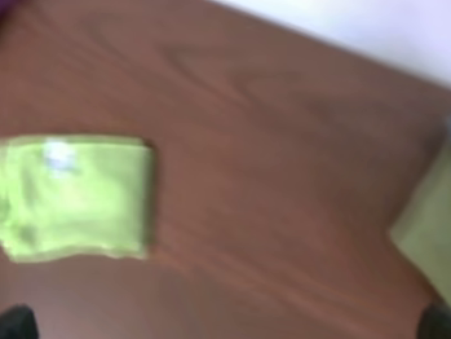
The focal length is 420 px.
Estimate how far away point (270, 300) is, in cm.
43.5
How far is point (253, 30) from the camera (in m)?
0.559
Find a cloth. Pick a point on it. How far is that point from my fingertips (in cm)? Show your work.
Where the fingertips would meet: at (220, 335), depth ≈ 9.5 cm
Cloth: at (65, 194), depth ≈ 42.6 cm
Ahead = object depth - fingertip depth = 42.6 - 9.5 = 33.1 cm
Right of the fingertips ≈ -15.8 cm
Down from the fingertips ≈ -2.2 cm
Straight-line distance = √(ahead² + right² + down²) = √(33.1² + (-15.8)² + (-2.2)²) = 36.7 cm
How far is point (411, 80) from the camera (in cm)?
55.3
